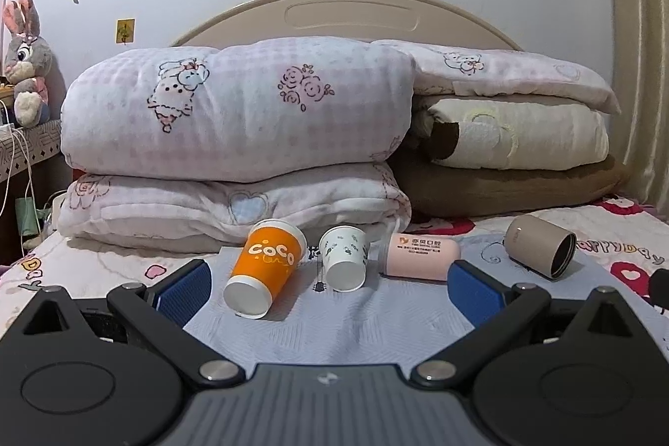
Query: Cutting a strip off one side of this photo to lose the orange cup at 275,247 but keep the stiffer tan cylindrical cup at 537,243, which side should I cut, right or left?
(A) left
(B) right
Result: (A) left
Query: If a laser pointer held at the orange cup at 275,247 put its dot on the stiffer tan cylindrical cup at 537,243, in which direction across the image was it shining, right or left?
(A) left
(B) right
Result: (B) right
